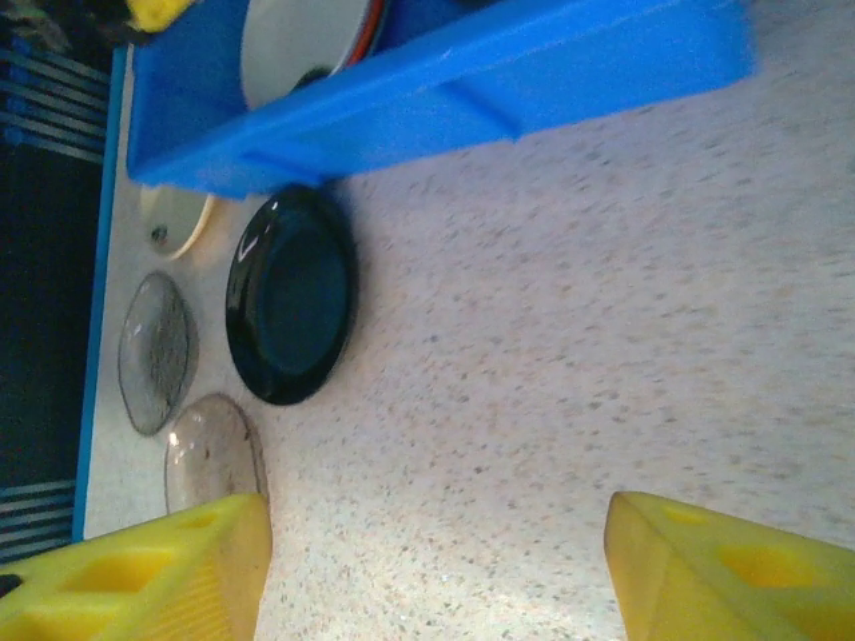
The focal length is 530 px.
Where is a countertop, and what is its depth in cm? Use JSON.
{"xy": [601, 333], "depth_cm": 23.0}
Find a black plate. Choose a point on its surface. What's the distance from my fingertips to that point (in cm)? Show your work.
Where the fingertips would meet: at (437, 519), depth ≈ 9.3 cm
Black plate: at (290, 294), depth ≈ 37.3 cm
Forward = object depth - fingertip depth = 37.3 - 9.3 = 28.0 cm
Right of the fingertips ≈ -10.0 cm
Down from the fingertips ≈ -5.7 cm
Total distance = √(forward² + right² + down²) = √(28.0² + (-10.0)² + (-5.7)²) = 30.3 cm
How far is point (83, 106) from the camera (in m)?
0.678
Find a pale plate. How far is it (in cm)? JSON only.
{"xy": [174, 221], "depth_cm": 50.5}
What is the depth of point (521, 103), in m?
0.222
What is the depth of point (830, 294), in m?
0.179
